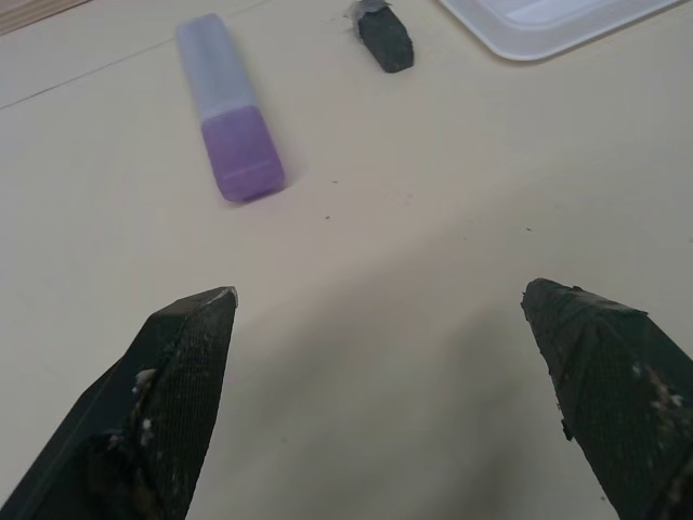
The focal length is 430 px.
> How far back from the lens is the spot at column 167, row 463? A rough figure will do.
The spot at column 167, row 463 sits about 6 cm away.
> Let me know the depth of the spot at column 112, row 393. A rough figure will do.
About 6 cm from the camera.
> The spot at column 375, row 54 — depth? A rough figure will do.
Looks like 21 cm.
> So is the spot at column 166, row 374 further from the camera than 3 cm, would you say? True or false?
true
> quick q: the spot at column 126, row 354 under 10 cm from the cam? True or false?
true
